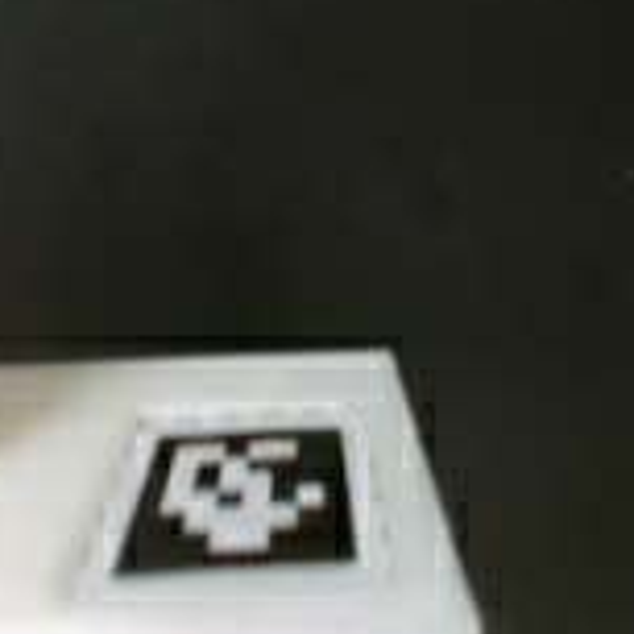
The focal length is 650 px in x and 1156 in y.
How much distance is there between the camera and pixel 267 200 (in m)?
0.137

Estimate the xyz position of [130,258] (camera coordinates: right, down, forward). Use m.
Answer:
(-0.039, -0.007, 0.137)

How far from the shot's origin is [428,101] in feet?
0.445

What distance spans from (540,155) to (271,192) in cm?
5.7

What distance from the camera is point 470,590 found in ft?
0.501

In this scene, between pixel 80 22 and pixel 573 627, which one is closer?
pixel 80 22

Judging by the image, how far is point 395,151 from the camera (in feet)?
0.449

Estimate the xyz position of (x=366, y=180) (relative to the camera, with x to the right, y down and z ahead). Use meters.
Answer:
(0.010, -0.016, 0.137)

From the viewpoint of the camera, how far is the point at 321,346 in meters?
0.143

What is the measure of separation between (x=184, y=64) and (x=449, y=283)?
0.062 meters

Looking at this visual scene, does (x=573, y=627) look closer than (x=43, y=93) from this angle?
No

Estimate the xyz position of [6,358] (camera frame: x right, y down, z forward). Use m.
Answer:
(-0.066, 0.005, 0.139)

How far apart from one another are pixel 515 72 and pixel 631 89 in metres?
0.025

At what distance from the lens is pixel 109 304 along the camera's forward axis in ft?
0.453

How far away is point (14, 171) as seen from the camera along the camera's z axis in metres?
0.133

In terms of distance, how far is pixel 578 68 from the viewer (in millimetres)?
137

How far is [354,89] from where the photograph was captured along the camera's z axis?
135 mm

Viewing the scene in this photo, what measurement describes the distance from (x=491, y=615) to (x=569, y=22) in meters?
0.076

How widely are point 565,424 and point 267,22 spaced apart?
83 mm

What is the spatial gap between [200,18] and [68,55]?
0.088 ft
